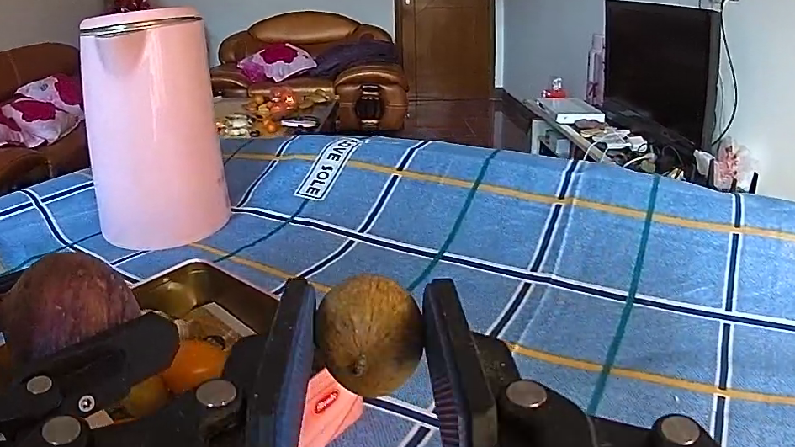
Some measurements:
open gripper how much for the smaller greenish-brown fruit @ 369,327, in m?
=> 0.025 m
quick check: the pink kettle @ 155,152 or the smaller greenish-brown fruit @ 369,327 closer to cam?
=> The smaller greenish-brown fruit
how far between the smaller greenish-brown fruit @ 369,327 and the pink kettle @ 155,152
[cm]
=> 37.6 cm
